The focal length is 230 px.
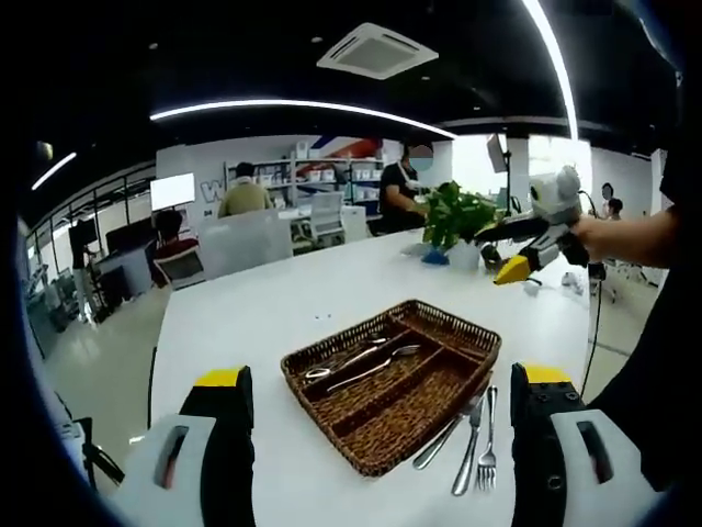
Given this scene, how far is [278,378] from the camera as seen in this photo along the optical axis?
0.372 meters

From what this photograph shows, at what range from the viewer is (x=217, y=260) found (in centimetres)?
93.5

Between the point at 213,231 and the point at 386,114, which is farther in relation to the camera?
the point at 386,114

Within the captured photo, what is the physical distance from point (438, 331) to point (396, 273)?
0.375 m

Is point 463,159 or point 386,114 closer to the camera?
point 386,114

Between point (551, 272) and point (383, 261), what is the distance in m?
0.760

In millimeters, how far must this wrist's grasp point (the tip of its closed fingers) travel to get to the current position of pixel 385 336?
377

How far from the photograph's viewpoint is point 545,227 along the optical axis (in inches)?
10.86

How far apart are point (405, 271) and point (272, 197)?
5.339 metres

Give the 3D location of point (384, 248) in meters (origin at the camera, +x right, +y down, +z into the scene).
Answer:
(0.058, -0.109, 1.171)

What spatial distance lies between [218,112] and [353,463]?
5489 millimetres

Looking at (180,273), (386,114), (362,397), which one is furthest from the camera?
(386,114)

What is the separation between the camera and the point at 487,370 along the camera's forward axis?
1.158 feet

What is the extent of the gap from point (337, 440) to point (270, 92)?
13.745ft

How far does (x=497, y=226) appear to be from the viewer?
349 millimetres

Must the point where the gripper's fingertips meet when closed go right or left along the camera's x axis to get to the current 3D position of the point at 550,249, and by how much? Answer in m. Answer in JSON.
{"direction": "right", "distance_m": 0.221}

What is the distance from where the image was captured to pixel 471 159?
505.0 centimetres

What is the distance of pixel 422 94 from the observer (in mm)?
3363

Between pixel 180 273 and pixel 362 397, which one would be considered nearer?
pixel 362 397

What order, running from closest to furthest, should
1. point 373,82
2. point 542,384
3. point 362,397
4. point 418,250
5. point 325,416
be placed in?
point 542,384 < point 325,416 < point 362,397 < point 418,250 < point 373,82

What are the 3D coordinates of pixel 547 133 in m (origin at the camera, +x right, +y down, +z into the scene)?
(3.829, -2.996, 3.286)

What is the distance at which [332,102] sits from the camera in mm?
3503

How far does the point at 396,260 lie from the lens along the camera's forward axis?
39.01 inches

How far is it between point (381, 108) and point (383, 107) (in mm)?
69

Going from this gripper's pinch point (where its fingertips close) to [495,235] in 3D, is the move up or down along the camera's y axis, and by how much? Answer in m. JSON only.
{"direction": "up", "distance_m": 0.110}

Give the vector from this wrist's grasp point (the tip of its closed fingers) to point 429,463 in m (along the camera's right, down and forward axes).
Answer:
(0.076, 0.203, 0.093)

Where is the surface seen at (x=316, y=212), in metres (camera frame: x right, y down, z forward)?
(-0.712, -0.726, 2.785)
